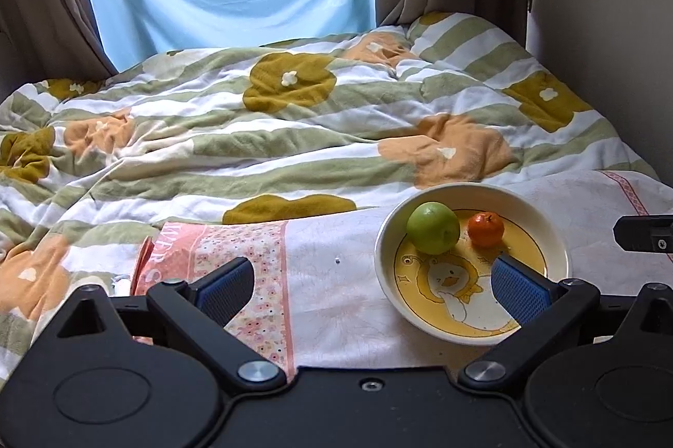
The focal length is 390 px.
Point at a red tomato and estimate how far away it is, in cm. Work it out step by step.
Pixel: (485, 228)
Edge pixels: (485, 211), (485, 247)
Span in pixels = 247 - 211 = 36 px
Real span ≈ 3.8 cm
Depth = focal length × real span / span in pixels = 390 × 3.8 / 36 = 41.2 cm
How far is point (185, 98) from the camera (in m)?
1.011
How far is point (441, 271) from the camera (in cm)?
38.5
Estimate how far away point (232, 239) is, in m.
0.437
